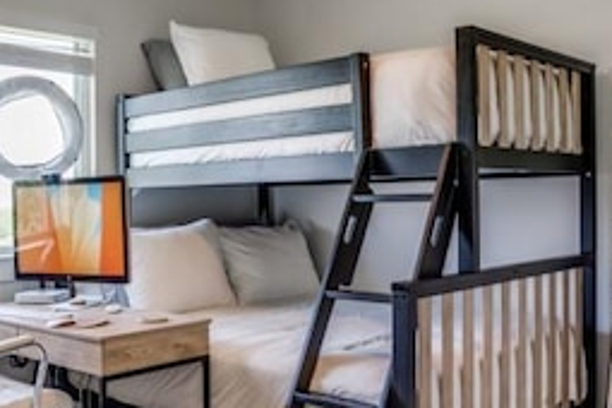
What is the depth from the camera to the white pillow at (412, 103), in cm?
240.2
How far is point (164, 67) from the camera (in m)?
3.73
